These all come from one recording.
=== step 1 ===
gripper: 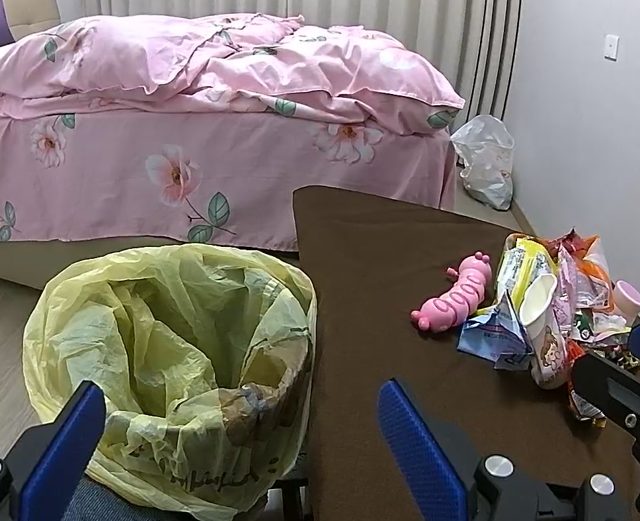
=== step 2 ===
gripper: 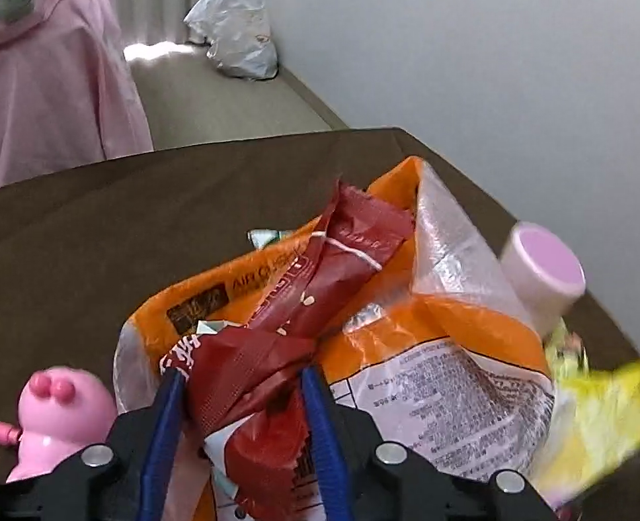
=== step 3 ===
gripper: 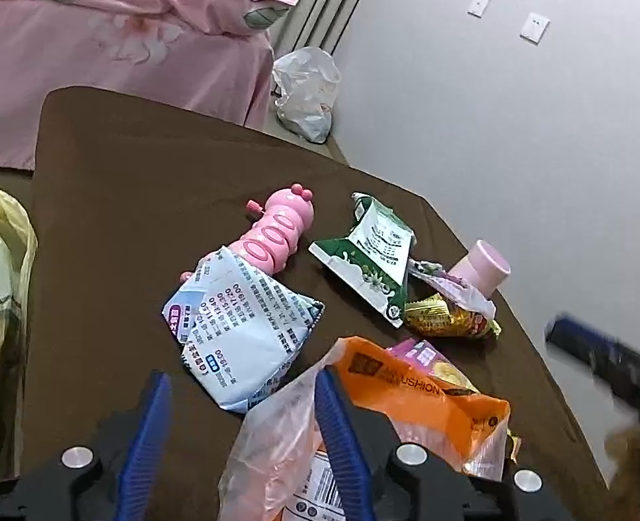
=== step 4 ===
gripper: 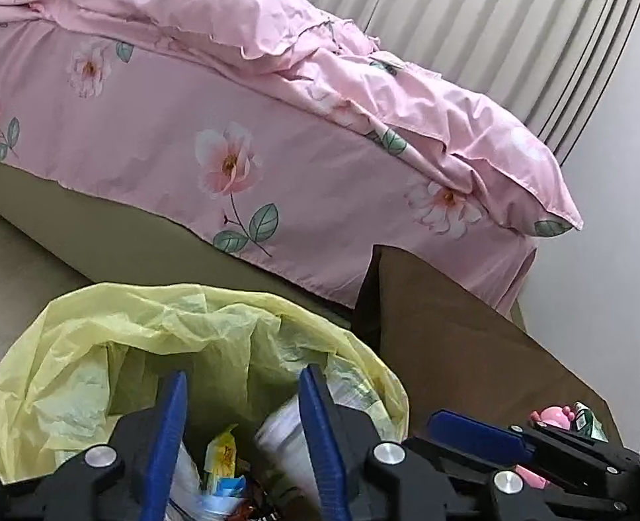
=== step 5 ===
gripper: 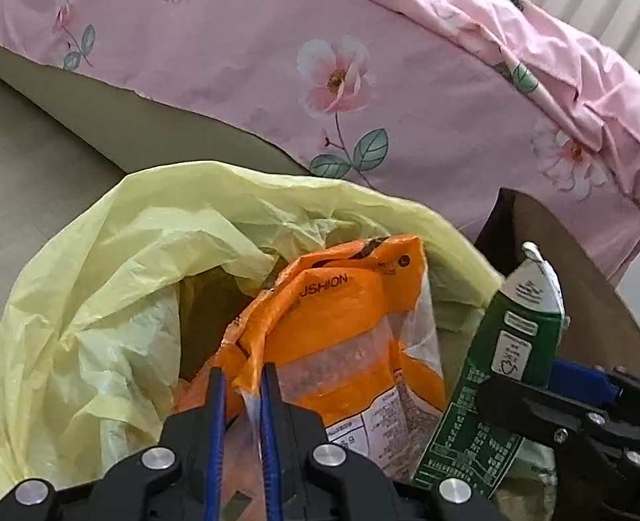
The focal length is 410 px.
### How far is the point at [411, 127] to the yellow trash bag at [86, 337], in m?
0.470 m

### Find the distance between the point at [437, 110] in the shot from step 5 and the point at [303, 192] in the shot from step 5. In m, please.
They're about 0.364 m apart.

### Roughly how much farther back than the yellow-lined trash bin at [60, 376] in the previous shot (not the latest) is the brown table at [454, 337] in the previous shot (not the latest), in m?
It's 0.212 m farther away.

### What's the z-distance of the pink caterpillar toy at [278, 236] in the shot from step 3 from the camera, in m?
Roughly 0.263 m.

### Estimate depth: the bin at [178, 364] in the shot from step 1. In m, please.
0.366 m.

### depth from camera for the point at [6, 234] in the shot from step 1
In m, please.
0.827 m, roughly.

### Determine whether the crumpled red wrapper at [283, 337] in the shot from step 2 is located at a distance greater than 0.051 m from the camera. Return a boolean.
True

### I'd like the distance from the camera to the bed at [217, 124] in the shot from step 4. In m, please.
Maybe 0.560 m.

